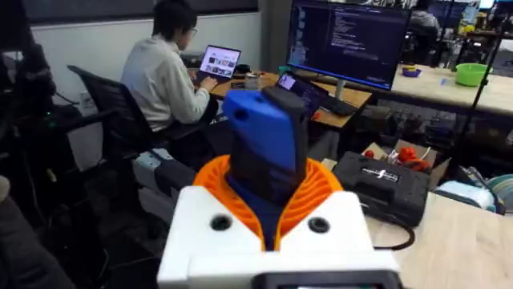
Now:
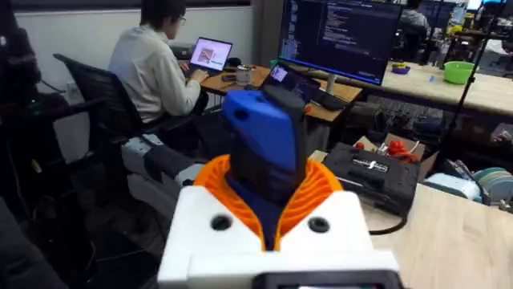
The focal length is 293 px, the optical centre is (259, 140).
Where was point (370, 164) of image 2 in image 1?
[380, 173]
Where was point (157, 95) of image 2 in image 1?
[167, 103]
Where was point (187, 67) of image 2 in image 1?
[197, 75]
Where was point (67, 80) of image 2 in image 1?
[81, 91]
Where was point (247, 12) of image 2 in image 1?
[255, 19]
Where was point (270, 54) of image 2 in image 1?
[279, 60]
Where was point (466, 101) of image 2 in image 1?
[479, 104]
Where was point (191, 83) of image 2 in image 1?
[201, 91]
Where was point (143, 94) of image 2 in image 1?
[153, 103]
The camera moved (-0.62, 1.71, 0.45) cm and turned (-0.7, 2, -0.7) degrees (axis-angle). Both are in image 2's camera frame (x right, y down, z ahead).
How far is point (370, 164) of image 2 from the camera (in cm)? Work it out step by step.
In image 1: (380, 173)
Lens distortion: small
Without the rotation = (380, 173) rotated by (0.7, -2, 0.7) degrees = (368, 170)
Shift in y = 170 - 164 = 6 px, too small to triangulate
Estimated depth ≈ 75.4 cm
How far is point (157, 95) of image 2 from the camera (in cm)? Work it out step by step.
In image 1: (167, 103)
Lens distortion: small
Without the rotation = (167, 103) rotated by (0.7, -2, 0.7) degrees = (156, 98)
Shift in y = 98 - 95 = 3 px, too small to triangulate
Estimated depth ≈ 153.0 cm
